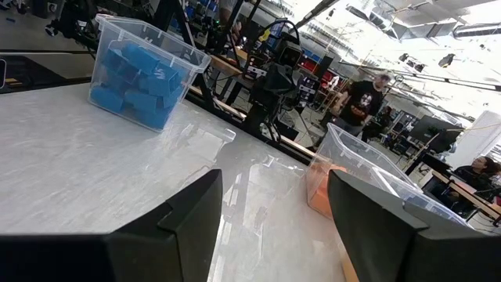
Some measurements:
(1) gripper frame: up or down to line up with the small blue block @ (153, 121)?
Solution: You'd move down.
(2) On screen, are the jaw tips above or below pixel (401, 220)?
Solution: In the photo, the jaw tips are above pixel (401, 220).
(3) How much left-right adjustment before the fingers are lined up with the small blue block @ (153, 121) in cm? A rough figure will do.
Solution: It comes to 18 centimetres left.
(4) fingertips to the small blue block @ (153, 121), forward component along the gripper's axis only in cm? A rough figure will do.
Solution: Roughly 34 centimetres.
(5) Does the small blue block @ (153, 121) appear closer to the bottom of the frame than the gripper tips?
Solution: No.
